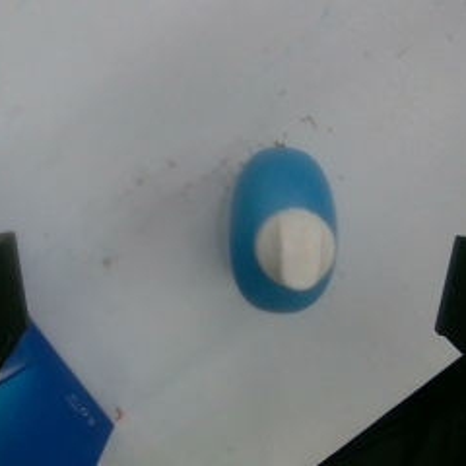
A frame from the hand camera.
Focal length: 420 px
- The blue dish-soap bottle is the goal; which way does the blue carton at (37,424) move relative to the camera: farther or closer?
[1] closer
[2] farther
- [1] closer
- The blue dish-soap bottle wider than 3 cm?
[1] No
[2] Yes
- [2] Yes
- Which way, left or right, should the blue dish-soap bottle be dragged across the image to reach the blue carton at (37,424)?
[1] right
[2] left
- [2] left
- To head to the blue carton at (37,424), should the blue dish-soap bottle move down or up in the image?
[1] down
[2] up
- [1] down
